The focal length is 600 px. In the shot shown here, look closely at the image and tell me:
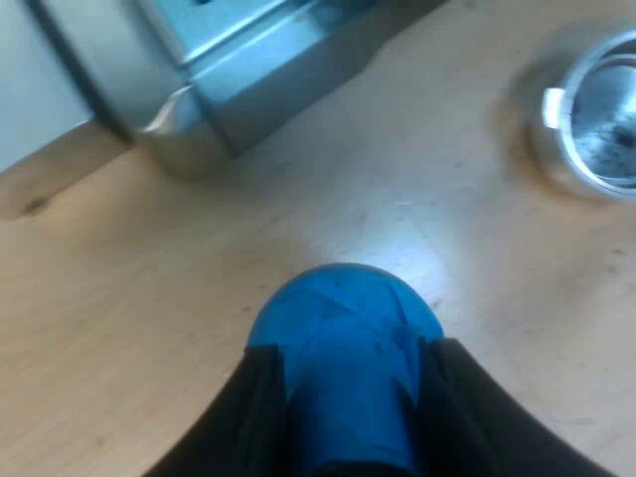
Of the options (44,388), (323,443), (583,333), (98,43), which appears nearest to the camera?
(323,443)

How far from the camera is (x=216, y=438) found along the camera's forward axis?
0.084 meters

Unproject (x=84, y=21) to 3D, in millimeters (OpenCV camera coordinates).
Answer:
(-71, -68, 179)

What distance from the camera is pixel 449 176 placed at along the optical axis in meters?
0.243

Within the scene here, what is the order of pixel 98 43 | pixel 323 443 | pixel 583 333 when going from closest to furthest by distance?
1. pixel 323 443
2. pixel 98 43
3. pixel 583 333

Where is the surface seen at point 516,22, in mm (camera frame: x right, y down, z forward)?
(77, -94, 247)

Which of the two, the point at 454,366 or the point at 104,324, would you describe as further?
the point at 104,324

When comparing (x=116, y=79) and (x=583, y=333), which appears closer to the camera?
(x=116, y=79)

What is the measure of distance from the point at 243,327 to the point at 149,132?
86 mm

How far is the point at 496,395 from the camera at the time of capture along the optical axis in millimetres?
91

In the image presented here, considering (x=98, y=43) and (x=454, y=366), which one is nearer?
(x=454, y=366)

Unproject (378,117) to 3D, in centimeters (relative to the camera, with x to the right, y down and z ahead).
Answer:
(2.1, -5.4, 24.1)

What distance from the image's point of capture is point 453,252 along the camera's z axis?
0.243 metres

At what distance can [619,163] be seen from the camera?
0.758 ft

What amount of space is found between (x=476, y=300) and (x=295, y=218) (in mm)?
80

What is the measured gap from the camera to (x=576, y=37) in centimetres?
24.9

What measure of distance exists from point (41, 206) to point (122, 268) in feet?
0.120

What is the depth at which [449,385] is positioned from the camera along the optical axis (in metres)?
0.095

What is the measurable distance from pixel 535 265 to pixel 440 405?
0.171m

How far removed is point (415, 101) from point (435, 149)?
0.021 metres

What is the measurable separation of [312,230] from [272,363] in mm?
134

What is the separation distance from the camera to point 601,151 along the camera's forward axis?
231mm

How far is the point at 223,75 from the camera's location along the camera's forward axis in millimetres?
179
